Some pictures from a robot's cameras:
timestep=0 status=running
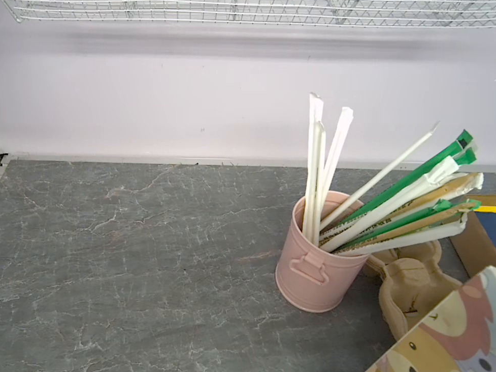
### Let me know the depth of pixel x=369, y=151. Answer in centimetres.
68.4 cm

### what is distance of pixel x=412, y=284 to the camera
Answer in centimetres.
43.8 cm

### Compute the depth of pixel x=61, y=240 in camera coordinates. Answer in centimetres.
46.7 cm

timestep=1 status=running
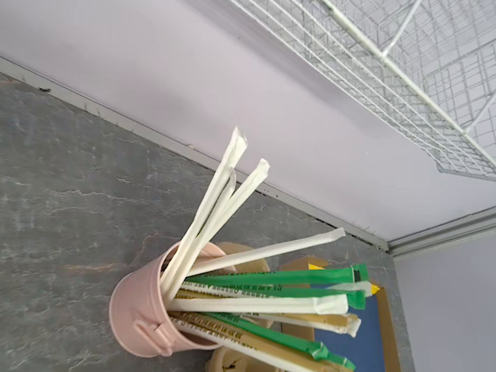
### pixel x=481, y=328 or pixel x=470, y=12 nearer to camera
pixel x=470, y=12

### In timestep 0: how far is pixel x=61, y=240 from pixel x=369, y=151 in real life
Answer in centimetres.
55.4 cm

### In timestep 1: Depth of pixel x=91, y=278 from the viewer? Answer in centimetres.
34.2 cm

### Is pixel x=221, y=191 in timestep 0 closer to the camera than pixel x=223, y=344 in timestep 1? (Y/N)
N

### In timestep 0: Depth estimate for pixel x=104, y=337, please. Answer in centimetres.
38.1 cm

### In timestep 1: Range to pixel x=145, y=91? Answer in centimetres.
45.4 cm

